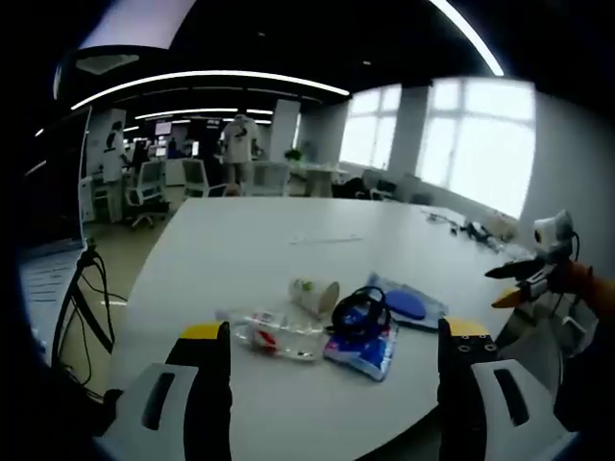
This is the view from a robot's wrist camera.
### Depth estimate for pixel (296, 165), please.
326.9 centimetres or so.

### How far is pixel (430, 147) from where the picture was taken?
253.1 centimetres or so.

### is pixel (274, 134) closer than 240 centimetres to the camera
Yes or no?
No.

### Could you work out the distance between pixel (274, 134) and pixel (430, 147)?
It's about 423.8 centimetres.

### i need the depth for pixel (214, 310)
Around 32.5 centimetres.

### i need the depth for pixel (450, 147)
Roughly 224.7 centimetres from the viewpoint.

